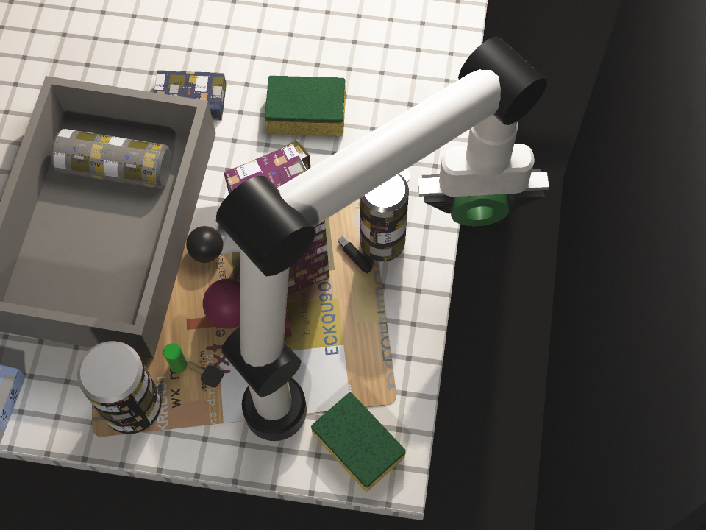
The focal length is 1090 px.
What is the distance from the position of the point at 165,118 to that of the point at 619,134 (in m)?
0.689

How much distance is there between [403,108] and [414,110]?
18.88 inches

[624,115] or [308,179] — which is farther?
[624,115]

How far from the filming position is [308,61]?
1405 mm

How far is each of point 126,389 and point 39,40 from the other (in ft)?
1.838

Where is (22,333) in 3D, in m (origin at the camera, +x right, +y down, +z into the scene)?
(-0.376, 0.077, 1.243)

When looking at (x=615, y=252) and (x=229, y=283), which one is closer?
(x=229, y=283)

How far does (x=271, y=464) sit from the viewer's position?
1.188m

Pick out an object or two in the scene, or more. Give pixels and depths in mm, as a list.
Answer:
- sponge (305, 105): 1331 mm
- key (208, 375): 1226 mm

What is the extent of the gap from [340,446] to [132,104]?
1.582 ft

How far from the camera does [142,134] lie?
1358mm

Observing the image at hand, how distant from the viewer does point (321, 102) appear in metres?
1.332

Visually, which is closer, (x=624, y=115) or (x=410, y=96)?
(x=410, y=96)

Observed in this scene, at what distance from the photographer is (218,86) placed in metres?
1.359

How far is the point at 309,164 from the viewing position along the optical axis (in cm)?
128.3

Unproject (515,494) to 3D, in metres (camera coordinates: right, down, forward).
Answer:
(0.302, 0.427, 2.040)

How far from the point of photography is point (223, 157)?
4.421 feet

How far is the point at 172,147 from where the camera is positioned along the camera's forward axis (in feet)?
4.427
